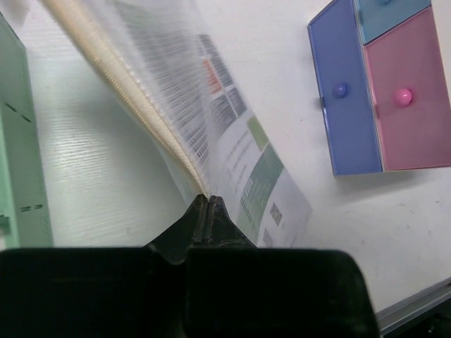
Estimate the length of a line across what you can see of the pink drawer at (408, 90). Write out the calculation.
Real span: about 14.9 cm
Endpoints: (398, 26), (422, 167)
Span in pixels = sqrt((422 - 398)^2 + (167 - 26)^2) = 143 px
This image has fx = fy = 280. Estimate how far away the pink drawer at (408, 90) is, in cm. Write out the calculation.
Distance from the camera = focal length * real span / span in pixels = 280 * 14.9 / 143 = 29.2 cm
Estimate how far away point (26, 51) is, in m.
0.275
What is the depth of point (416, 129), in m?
0.280
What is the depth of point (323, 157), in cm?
39.2
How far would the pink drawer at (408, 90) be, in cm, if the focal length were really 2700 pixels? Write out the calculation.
Distance from the camera = focal length * real span / span in pixels = 2700 * 14.9 / 143 = 281.3 cm
